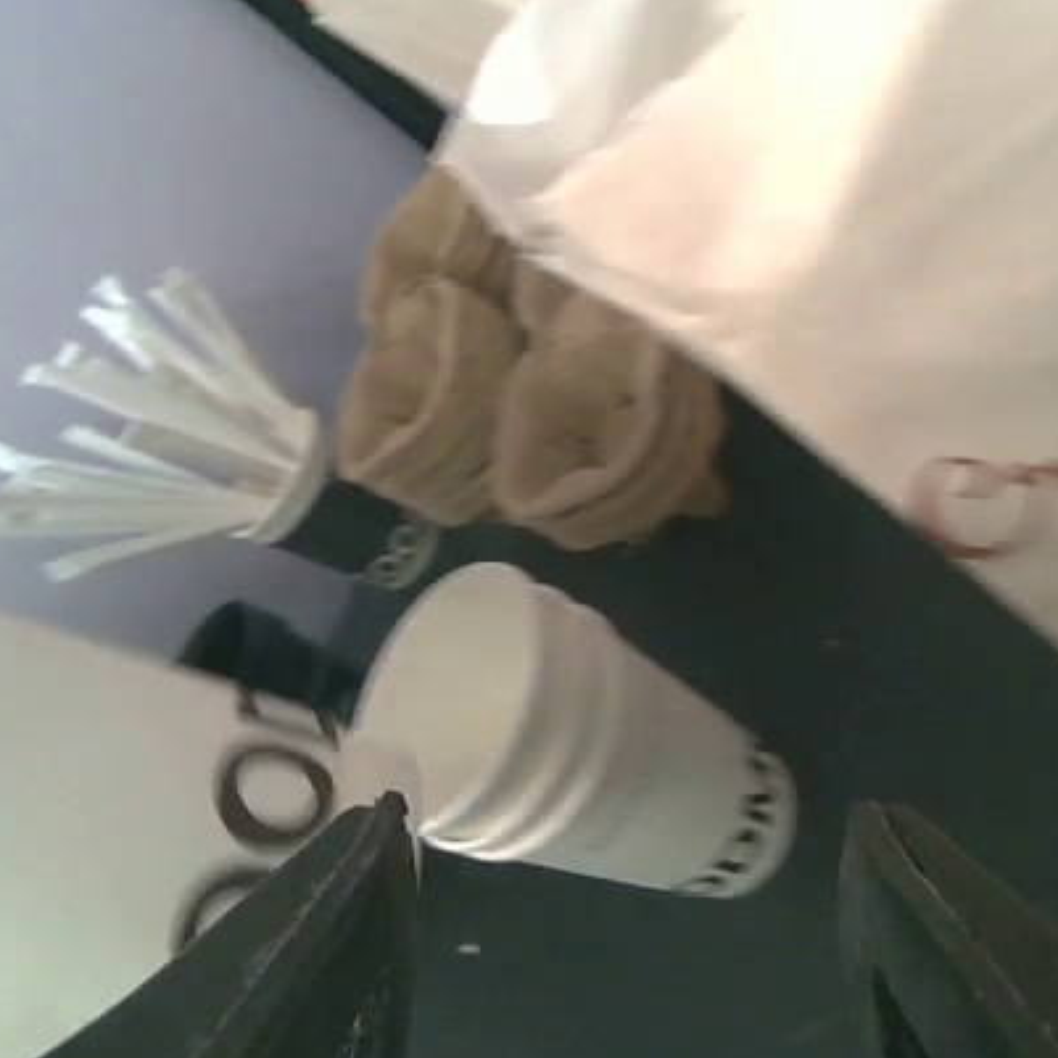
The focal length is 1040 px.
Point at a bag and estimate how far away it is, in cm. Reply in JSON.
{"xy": [1048, 196], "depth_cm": 11.8}
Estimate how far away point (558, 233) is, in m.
0.133
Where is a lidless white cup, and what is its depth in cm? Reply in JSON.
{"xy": [573, 761], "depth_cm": 30.1}
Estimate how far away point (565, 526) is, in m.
0.463
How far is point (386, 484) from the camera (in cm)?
54.1
